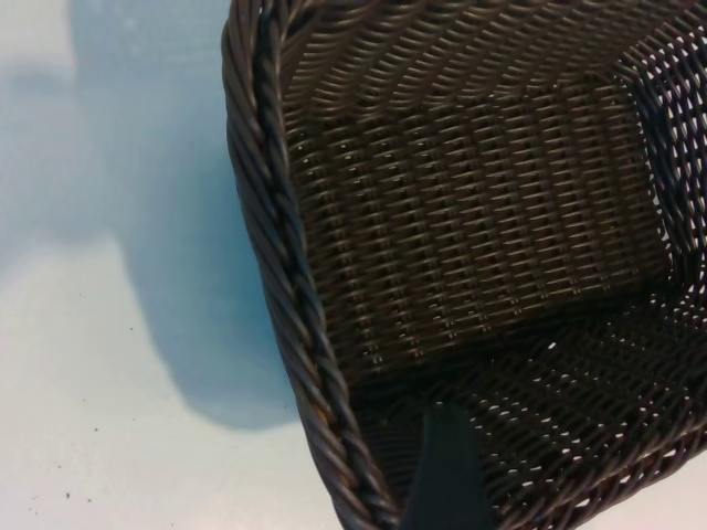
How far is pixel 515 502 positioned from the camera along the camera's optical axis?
15.7 cm

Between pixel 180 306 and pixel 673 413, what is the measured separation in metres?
0.163

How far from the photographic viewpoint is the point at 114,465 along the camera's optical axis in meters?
0.176

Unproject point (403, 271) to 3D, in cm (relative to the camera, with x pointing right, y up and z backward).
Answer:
(1.6, -0.8, -20.9)

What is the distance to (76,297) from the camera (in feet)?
0.569

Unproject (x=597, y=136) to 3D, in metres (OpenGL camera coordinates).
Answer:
(0.102, 0.049, -0.247)

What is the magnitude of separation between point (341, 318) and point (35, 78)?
0.120m

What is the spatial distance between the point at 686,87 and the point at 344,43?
156 mm

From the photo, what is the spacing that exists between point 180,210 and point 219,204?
0.013 metres

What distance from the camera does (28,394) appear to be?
166mm

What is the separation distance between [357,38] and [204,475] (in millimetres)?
147

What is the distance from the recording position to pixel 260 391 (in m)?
0.198

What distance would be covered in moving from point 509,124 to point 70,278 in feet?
0.552

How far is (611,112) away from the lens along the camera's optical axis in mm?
251

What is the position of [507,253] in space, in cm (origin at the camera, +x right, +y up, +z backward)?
(5.8, -0.1, -22.7)

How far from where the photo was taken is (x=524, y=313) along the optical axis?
0.229 meters

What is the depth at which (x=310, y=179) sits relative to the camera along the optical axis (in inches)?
7.81

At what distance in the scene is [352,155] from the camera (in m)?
0.204
